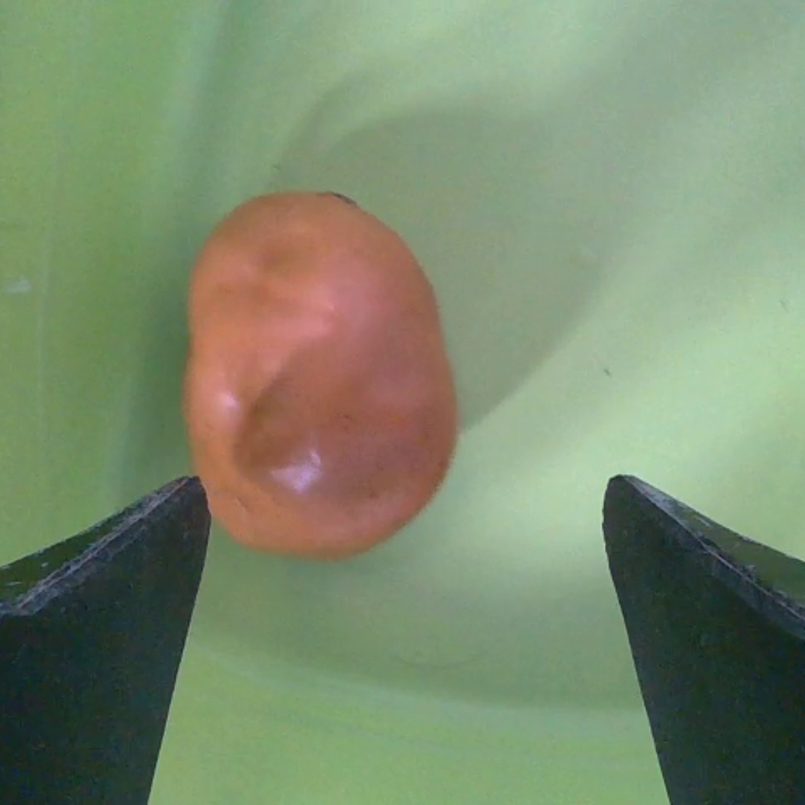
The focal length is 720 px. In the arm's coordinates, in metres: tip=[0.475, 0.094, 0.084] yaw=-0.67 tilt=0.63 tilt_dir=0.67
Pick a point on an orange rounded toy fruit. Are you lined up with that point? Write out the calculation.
Orange rounded toy fruit: at (319, 394)
Where the gripper would land if lowered vertically: (394, 465)
Offset right in the image ≈ -0.016 m
Offset up in the image ≈ 0.018 m
Image right, in the arm's axes = (cos(yaw), sin(yaw)) = (cos(-0.67), sin(-0.67)) = (0.784, -0.621)
Image up, in the arm's axes = (-sin(yaw), cos(yaw)) = (0.621, 0.784)
Move = offset right * image right + offset up * image up = -0.016 * (0.784, -0.621) + 0.018 * (0.621, 0.784) = (-0.001, 0.024) m
New position = tip + move = (0.475, 0.094) + (-0.001, 0.024) = (0.474, 0.118) m
Distance to move = sqrt((-0.001)^2 + 0.024^2) = 0.024 m
Lined up (within 0.02 m)? 0.024 >= 0.02, so no
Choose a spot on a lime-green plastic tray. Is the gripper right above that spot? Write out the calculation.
Lime-green plastic tray: at (782, 252)
Where the gripper would land if lowered vertically: (394, 465)
Offset right in the image ≈ 0.125 m
Offset up in the image ≈ 0.043 m
Image right, in the arm's axes = (cos(yaw), sin(yaw)) = (cos(-0.67), sin(-0.67)) = (0.784, -0.621)
Image up, in the arm's axes = (-sin(yaw), cos(yaw)) = (0.621, 0.784)
Move = offset right * image right + offset up * image up = 0.125 * (0.784, -0.621) + 0.043 * (0.621, 0.784) = (0.125, -0.044) m
New position = tip + move = (0.475, 0.094) + (0.125, -0.044) = (0.600, 0.050) m
Distance to move = sqrt(0.125^2 + (-0.044)^2) = 0.133 m
Lined up (within 0.02 m)? 0.133 >= 0.02, so no
